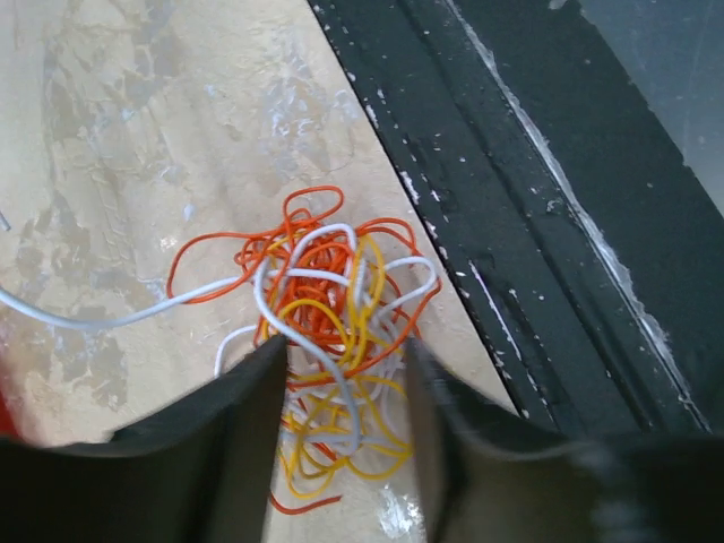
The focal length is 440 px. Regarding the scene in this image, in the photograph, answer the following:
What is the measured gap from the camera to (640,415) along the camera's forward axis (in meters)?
0.18

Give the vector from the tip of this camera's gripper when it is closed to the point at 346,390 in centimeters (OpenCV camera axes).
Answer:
(-0.2, 2.8, 5.0)

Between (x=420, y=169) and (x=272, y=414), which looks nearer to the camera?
(x=272, y=414)

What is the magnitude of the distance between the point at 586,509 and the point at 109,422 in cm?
25.6

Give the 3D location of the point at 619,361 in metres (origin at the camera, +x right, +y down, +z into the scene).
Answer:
(0.105, 0.036, 0.184)

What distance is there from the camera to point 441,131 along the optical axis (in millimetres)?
214

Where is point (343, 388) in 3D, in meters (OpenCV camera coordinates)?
(-0.012, 0.051, 0.197)

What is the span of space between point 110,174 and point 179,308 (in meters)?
0.09

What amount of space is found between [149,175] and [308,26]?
0.12 m

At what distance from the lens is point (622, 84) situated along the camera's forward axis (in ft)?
0.64

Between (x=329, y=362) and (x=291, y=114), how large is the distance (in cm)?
13.5

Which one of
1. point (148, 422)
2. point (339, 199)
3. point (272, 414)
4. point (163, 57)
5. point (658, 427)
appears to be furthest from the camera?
point (163, 57)

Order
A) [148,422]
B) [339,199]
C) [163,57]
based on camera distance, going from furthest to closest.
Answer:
1. [163,57]
2. [339,199]
3. [148,422]

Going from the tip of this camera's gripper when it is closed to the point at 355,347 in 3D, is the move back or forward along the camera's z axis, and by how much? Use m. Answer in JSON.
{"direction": "forward", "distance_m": 0.047}

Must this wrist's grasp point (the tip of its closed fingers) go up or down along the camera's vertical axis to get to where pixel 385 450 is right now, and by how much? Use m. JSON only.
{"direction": "down", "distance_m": 0.056}

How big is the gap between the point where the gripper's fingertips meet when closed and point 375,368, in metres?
0.06

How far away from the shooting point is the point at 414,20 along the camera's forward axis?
0.22 meters

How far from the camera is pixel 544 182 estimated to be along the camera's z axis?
20.0 cm

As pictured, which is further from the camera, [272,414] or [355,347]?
[355,347]

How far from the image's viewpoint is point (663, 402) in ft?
0.58

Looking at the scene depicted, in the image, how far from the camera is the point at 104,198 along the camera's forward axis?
251 millimetres

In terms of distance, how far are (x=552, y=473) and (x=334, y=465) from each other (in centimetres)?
17.8

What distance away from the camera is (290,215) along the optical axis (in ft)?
0.74

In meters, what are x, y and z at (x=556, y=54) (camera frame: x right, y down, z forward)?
(0.087, -0.103, 0.204)

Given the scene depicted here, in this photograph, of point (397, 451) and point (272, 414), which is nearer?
point (272, 414)

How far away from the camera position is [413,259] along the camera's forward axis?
209 millimetres

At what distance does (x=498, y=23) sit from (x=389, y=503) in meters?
0.23
